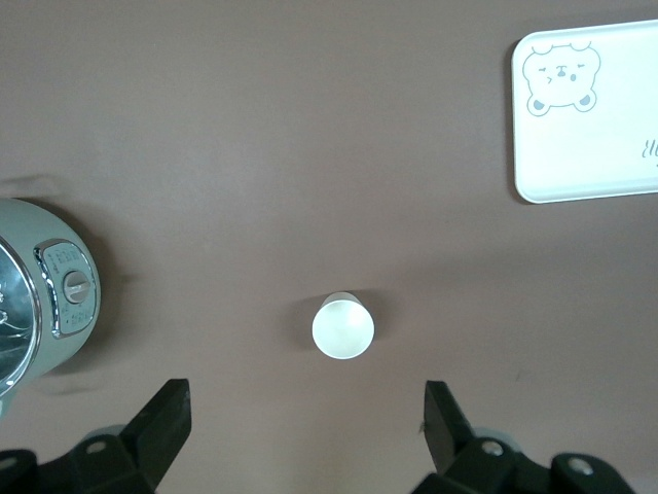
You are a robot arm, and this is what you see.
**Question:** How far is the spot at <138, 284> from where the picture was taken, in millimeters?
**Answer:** 574

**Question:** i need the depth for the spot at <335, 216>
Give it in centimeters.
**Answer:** 55.8

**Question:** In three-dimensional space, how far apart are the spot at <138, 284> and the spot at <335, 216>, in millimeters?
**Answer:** 302

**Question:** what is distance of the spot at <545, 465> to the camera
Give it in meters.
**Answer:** 0.613

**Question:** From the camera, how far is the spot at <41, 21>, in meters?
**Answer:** 0.521

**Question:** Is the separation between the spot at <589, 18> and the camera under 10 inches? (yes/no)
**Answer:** No.

